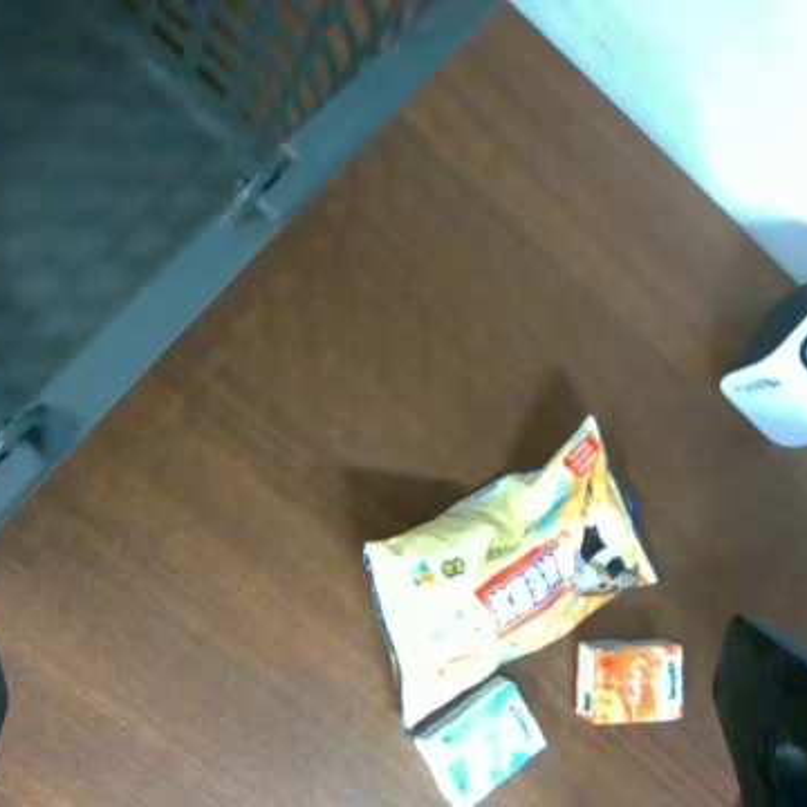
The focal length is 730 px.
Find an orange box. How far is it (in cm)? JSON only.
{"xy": [628, 671], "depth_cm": 52.4}
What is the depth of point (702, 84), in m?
0.551
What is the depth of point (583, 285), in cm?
57.3
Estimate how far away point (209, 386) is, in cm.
47.8
